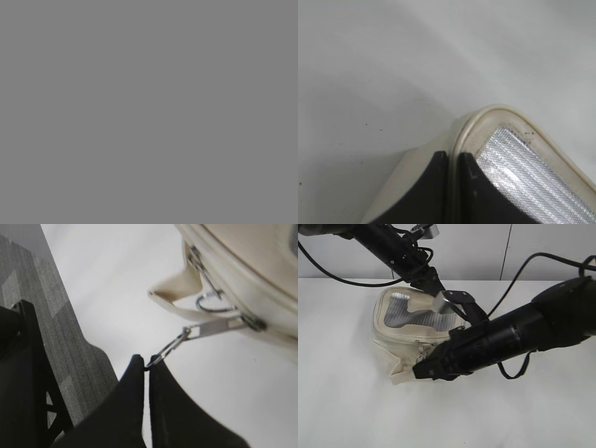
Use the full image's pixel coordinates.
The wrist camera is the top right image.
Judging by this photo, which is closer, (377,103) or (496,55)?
(377,103)

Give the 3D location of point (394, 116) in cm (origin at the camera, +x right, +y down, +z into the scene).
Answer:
(-5.5, 1.3, 23.9)

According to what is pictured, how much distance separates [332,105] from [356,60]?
5.3cm

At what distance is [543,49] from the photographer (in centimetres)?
35.6

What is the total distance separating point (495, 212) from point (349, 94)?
0.654 ft

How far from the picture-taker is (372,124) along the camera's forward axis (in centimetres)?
22.9

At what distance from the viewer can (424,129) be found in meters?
0.248

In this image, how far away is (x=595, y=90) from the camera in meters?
0.379

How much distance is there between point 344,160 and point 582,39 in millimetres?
415

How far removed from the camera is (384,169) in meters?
0.222

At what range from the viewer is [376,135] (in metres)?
0.227

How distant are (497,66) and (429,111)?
0.392 ft

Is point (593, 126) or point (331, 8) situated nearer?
point (331, 8)

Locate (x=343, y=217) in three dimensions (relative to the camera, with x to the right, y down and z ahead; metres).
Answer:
(-0.090, 0.097, 0.199)

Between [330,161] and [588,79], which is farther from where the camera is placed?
[588,79]

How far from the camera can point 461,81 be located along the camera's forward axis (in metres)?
0.282

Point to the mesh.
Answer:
(530, 173)

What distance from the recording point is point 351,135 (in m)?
0.219
